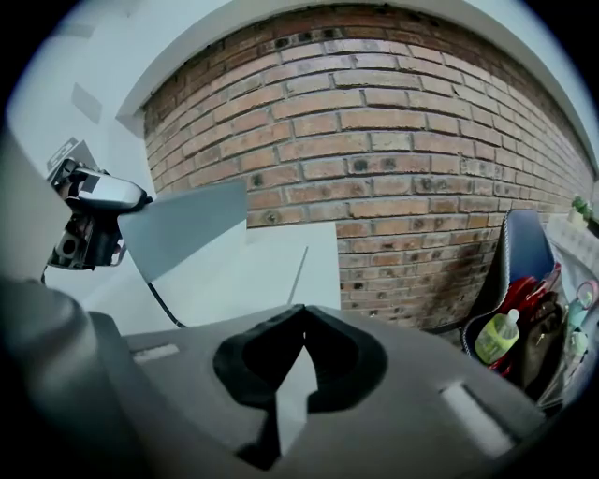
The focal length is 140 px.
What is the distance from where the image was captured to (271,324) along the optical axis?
0.240 feet

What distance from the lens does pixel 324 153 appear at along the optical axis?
338mm

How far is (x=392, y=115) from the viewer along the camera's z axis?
0.851 ft

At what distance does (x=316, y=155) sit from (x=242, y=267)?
323mm

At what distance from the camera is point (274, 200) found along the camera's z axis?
416 mm

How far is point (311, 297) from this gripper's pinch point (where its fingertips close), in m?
0.08

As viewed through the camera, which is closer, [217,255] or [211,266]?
[211,266]

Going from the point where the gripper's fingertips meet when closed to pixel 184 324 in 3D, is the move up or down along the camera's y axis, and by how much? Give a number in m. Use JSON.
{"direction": "down", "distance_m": 0.067}

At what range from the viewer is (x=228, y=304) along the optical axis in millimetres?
177

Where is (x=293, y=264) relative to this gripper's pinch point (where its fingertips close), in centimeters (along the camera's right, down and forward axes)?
(-0.9, -0.4, 14.1)

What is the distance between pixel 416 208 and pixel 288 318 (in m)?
0.45

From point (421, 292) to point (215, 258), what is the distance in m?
0.74

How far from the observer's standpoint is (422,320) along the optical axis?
53.7 cm

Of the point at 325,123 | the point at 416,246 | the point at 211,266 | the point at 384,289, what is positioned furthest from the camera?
the point at 384,289

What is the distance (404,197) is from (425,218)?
0.331 ft

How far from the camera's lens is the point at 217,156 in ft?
1.26

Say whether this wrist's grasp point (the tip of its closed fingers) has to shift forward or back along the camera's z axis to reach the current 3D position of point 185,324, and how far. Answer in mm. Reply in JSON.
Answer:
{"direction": "forward", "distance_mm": 36}

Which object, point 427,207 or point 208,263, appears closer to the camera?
point 208,263

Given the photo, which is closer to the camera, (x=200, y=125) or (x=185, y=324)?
(x=185, y=324)

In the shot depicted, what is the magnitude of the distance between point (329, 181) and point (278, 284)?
295 millimetres

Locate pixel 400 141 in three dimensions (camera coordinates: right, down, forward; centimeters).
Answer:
(25.2, -24.6, 28.4)

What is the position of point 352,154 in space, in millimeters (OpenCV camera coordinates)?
(128, -210, 326)

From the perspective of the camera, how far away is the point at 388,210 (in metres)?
0.37

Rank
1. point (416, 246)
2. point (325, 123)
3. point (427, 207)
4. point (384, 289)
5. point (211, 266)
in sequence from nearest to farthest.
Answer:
point (211, 266)
point (325, 123)
point (427, 207)
point (416, 246)
point (384, 289)

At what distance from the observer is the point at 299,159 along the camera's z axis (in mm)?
354

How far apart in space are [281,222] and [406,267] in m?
0.46

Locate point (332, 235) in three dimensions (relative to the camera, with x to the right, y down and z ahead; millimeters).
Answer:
(70, -3, 328)
